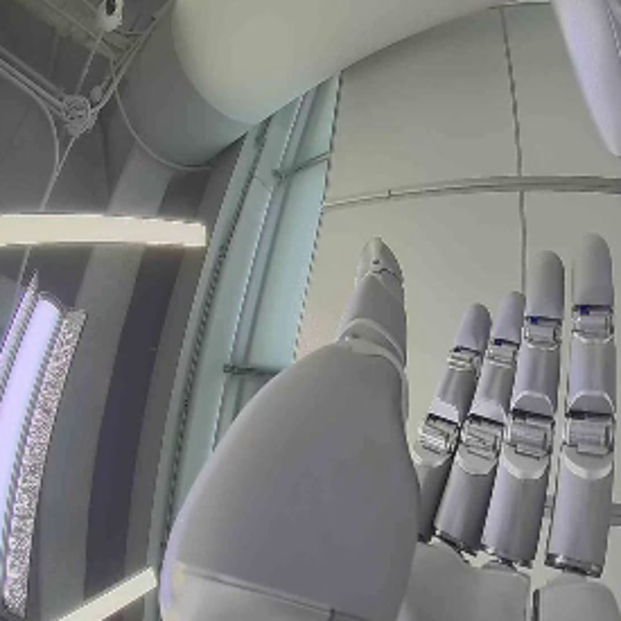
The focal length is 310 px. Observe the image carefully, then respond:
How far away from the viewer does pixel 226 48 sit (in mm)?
1306

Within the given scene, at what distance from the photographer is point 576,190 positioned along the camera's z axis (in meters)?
0.710

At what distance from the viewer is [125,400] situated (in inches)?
70.08

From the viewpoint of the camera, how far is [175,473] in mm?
1713

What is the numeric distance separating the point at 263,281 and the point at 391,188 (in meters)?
1.171

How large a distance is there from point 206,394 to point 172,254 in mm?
787

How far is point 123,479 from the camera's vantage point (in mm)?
1701

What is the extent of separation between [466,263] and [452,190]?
236mm

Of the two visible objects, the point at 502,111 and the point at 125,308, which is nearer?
the point at 502,111

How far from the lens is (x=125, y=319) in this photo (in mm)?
1840

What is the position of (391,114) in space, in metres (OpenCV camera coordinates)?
(0.331, -0.709, 1.248)

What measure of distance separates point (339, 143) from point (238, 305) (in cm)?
111.1

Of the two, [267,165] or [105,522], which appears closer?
[105,522]

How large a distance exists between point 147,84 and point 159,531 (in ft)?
6.722

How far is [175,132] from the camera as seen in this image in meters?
1.774

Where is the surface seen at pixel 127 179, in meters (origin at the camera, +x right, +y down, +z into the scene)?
(-1.197, -0.694, 1.808)

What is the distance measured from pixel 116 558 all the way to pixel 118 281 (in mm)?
1429

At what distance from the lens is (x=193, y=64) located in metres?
1.388

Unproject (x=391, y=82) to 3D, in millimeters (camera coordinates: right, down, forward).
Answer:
(344, -880, 1297)

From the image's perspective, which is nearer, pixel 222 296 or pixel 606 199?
pixel 606 199

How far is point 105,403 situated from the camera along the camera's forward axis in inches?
68.11

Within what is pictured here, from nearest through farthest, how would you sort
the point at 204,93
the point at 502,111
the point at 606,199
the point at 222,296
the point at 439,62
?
1. the point at 606,199
2. the point at 502,111
3. the point at 439,62
4. the point at 204,93
5. the point at 222,296

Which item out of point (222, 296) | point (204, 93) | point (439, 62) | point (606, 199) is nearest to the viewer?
point (606, 199)
